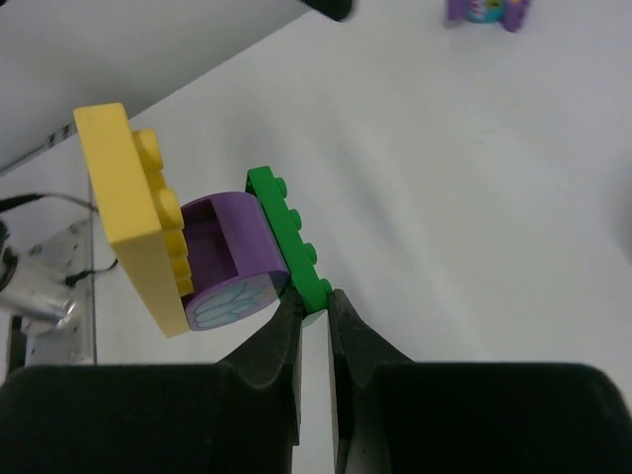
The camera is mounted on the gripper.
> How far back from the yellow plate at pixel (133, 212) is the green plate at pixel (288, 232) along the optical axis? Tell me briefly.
The green plate at pixel (288, 232) is 0.071 m farther back.
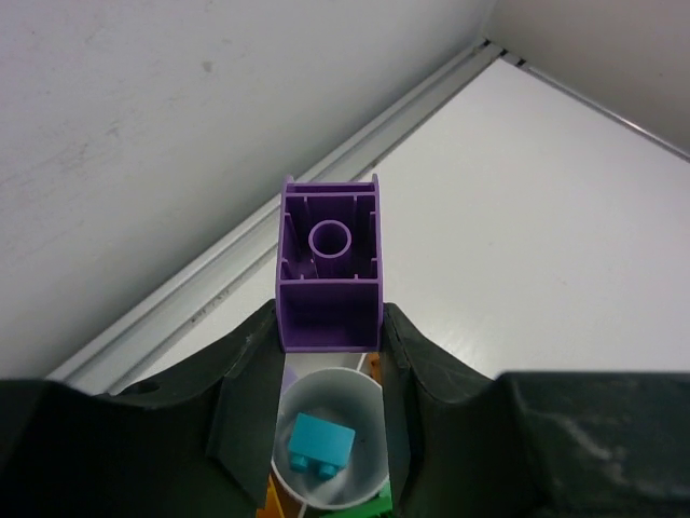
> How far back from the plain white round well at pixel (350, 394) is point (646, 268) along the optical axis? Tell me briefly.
Point (646, 268) is 0.196 m farther back.
